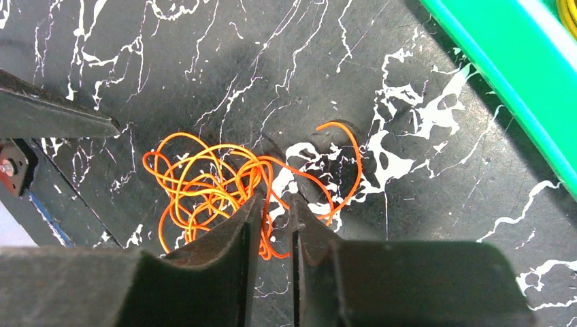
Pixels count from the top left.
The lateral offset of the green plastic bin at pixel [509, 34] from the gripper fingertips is 8.2 cm to the right.
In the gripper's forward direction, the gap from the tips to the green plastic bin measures 1.3 cm.
